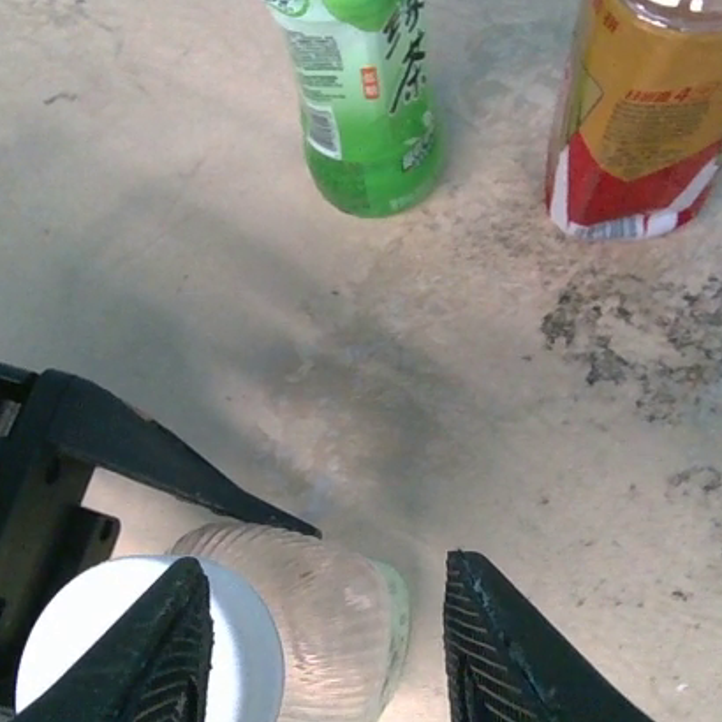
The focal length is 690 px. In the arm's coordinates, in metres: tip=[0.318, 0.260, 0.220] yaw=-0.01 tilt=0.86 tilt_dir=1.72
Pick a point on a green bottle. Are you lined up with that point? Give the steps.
Green bottle: at (361, 95)
Where the gripper would land if it went straight down: (420, 609)
Gap right in the picture ≈ -0.008 m
Gap up in the picture ≈ 0.190 m
Picture right, in the arm's axes = (cos(yaw), sin(yaw)) = (cos(-0.01), sin(-0.01)) = (1.000, -0.010)
Picture up, in the arm's axes = (-sin(yaw), cos(yaw)) = (0.010, 1.000)
Move = gap right × picture right + gap up × picture up = -0.008 × (1.000, -0.010) + 0.190 × (0.010, 1.000) = (-0.006, 0.190) m
Target = tip + move = (0.318, 0.260) + (-0.006, 0.190) = (0.312, 0.450) m
Length of the move = √((-0.006)² + 0.190²) = 0.190 m
Lined up (within 0.02 m)? 0.190 ≥ 0.02, so no
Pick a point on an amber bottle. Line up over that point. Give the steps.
Amber bottle: at (652, 95)
Where the gripper would land if it went straight down: (420, 609)
Gap right in the picture ≈ 0.091 m
Gap up in the picture ≈ 0.160 m
Picture right, in the arm's axes = (cos(yaw), sin(yaw)) = (cos(-0.01), sin(-0.01)) = (1.000, -0.010)
Picture up, in the arm's axes = (-sin(yaw), cos(yaw)) = (0.010, 1.000)
Move = gap right × picture right + gap up × picture up = 0.091 × (1.000, -0.010) + 0.160 × (0.010, 1.000) = (0.093, 0.159) m
Target = tip + move = (0.318, 0.260) + (0.093, 0.159) = (0.411, 0.419) m
Length of the move = √(0.093² + 0.159²) = 0.184 m
Lined up before moving (within 0.02 m)? 0.184 ≥ 0.02, so no
